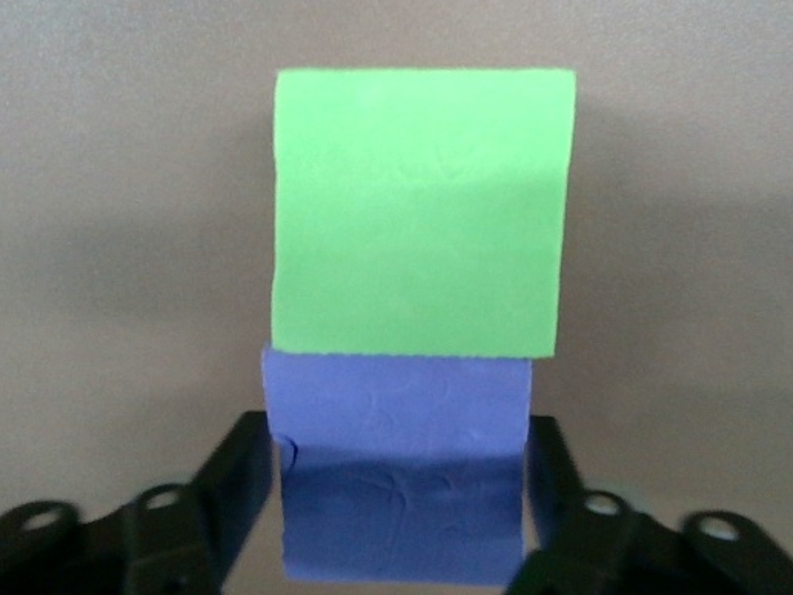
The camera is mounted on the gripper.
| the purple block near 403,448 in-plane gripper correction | Right by 0.003 m, then up by 0.016 m |
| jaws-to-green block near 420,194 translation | Right by 0.007 m, then up by 0.074 m, then back by 0.041 m |
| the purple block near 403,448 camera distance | 0.134 m |
